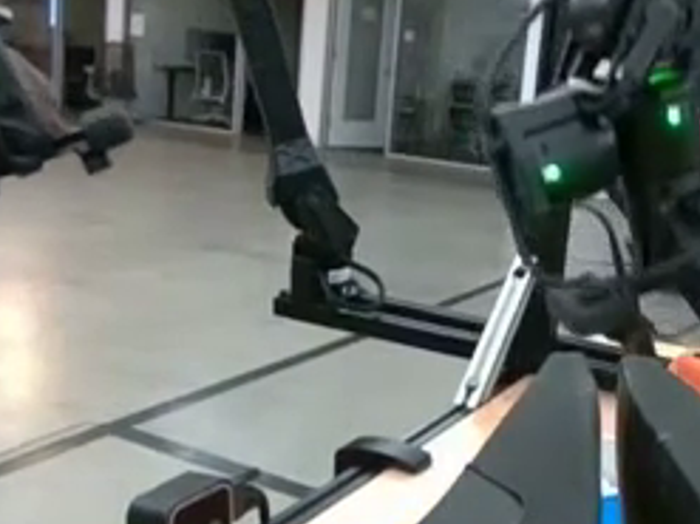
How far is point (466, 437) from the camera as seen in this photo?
664 mm

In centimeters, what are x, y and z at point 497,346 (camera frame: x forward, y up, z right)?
(75.2, -7.0, 12.4)

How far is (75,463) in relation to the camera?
245.3cm

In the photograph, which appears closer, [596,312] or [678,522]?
[678,522]

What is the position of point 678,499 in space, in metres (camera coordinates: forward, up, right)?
(0.072, -0.020, 0.027)

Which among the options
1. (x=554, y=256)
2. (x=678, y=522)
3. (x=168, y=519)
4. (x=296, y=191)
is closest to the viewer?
(x=678, y=522)

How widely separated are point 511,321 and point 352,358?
2.52 meters

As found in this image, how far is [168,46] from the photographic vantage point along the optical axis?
545.9cm

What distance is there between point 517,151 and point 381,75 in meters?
4.88

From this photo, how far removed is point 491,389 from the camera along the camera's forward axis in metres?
0.74

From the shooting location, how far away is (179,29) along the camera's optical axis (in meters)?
5.43

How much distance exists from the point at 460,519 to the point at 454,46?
5.25 meters

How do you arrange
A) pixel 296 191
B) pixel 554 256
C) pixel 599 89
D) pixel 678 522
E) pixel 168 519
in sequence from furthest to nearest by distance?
1. pixel 296 191
2. pixel 554 256
3. pixel 599 89
4. pixel 168 519
5. pixel 678 522

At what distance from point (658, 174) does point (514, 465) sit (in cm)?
49.0

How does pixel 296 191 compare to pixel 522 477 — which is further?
pixel 296 191

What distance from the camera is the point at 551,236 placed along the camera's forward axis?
0.56m

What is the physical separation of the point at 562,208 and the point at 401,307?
381 mm

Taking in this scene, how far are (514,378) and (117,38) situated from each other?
508.1 centimetres

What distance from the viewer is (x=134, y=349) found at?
326.4 centimetres

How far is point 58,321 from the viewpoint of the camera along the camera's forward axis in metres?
3.52

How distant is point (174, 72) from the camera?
549.0 cm

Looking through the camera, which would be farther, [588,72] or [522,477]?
[588,72]

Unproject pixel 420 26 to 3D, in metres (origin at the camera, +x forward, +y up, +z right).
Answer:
(5.167, 1.332, 0.413)
